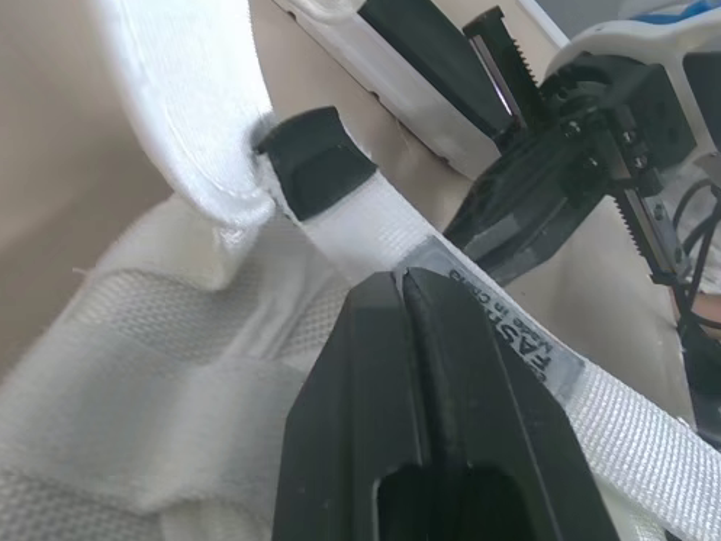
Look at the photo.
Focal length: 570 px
What distance is the spot at x=395, y=126 from the camera at?
(A) 61 mm
(B) 99 mm
(C) 160 mm
(D) 260 mm
(D)
Which of these two is further from the camera: the spot at x=647, y=231, the spot at x=412, y=241?
(A) the spot at x=647, y=231
(B) the spot at x=412, y=241
(A)
Does the camera see the white webbing strap near x=612, y=398 at a greater distance than the spot at x=5, y=76?
(A) Yes
(B) No
(B)
Compute the depth of the spot at x=257, y=182 in camera coordinates.
(A) 59 mm
(B) 182 mm
(C) 104 mm
(D) 34 mm
(C)
